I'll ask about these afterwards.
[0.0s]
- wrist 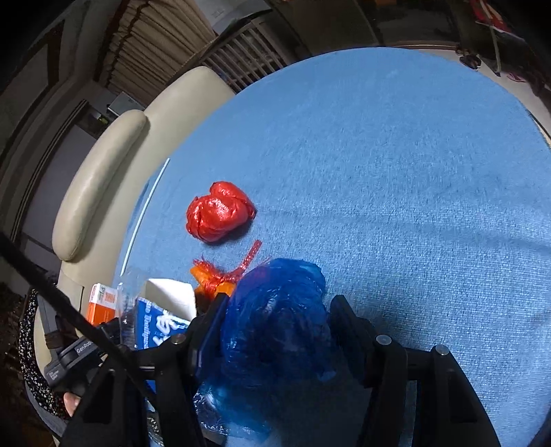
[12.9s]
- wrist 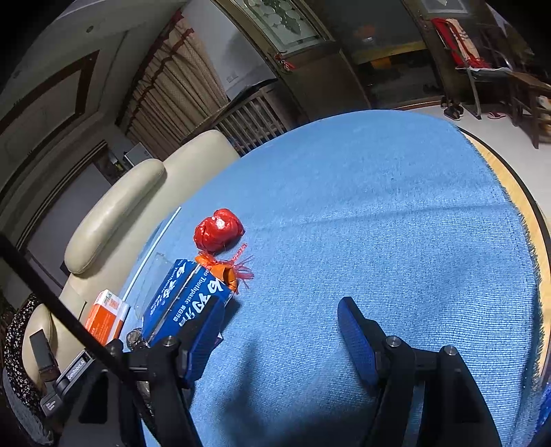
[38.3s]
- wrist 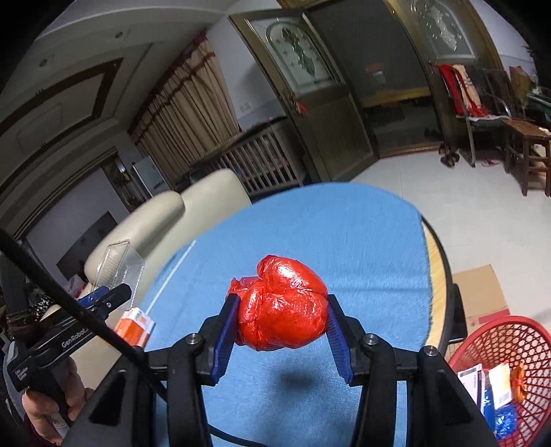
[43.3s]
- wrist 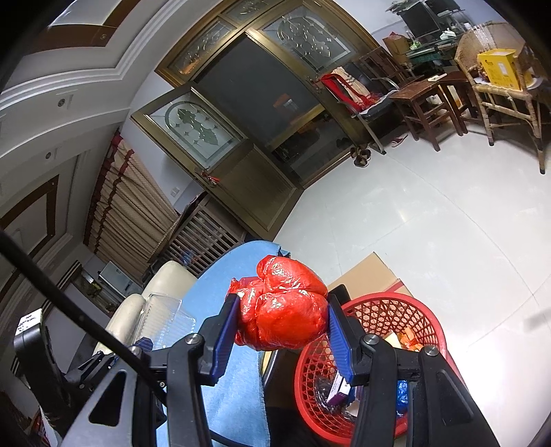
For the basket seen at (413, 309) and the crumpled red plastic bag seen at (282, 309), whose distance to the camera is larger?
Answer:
The basket.
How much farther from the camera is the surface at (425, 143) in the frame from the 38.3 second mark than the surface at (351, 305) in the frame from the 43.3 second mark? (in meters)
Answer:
1.549 meters.
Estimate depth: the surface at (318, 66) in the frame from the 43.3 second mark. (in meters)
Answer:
1.797 meters.
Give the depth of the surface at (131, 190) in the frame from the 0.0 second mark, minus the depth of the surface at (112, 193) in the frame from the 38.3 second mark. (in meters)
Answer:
-2.949 meters.
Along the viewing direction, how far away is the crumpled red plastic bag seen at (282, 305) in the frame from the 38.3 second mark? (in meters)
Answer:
0.107 meters.
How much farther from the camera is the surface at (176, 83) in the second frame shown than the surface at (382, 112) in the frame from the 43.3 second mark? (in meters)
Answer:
0.744 meters.
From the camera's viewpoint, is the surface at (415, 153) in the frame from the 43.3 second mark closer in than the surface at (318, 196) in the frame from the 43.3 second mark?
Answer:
Yes.
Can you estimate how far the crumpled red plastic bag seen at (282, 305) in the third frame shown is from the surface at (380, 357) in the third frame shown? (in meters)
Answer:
0.056 meters.
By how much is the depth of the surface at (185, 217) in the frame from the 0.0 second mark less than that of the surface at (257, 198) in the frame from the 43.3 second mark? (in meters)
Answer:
1.963 meters.
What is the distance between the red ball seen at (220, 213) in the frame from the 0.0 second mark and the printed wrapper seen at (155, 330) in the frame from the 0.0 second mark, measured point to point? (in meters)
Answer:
0.108 meters.
